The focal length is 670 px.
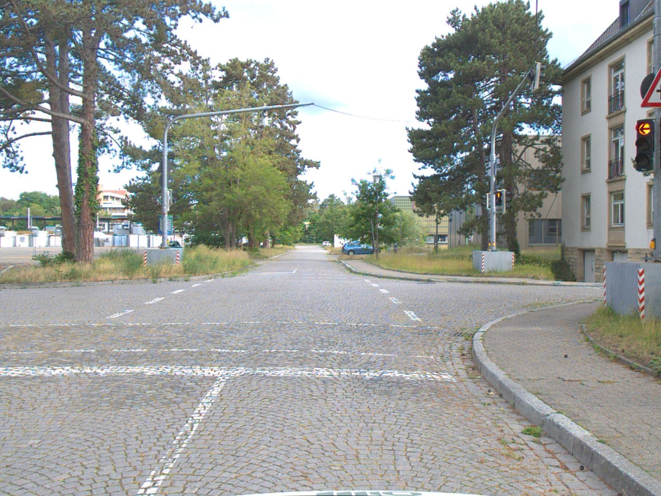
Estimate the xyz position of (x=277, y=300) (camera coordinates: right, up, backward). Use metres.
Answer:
(-1.34, -1.25, -16.83)

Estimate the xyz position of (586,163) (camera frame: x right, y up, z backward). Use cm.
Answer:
(1624, 514, -4219)

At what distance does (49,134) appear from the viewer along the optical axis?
29148 mm

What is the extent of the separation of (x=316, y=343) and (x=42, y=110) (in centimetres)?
1974

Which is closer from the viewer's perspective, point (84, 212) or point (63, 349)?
point (63, 349)

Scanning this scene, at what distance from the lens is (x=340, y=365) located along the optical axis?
8.49 meters

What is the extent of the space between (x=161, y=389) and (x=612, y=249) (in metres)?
36.2

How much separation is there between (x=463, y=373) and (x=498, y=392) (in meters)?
1.05

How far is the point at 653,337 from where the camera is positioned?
8.64 meters

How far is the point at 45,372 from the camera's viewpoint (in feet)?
26.5

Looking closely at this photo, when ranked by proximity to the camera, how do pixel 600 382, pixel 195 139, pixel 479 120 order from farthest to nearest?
1. pixel 195 139
2. pixel 479 120
3. pixel 600 382

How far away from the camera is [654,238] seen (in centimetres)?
3330

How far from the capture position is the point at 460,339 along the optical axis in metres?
11.1

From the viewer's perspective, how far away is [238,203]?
5706 centimetres

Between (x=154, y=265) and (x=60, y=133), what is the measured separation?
21.8 ft

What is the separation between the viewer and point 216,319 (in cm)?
1291

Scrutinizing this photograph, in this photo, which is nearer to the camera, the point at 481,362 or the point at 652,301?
the point at 481,362

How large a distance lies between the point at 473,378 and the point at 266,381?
8.16 ft

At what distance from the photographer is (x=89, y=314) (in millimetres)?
13984

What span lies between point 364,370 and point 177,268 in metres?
19.6

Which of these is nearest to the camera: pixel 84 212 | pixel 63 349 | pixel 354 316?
pixel 63 349

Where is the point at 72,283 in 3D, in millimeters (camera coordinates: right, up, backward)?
(-8829, -1160, -22859)

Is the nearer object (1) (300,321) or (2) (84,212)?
(1) (300,321)
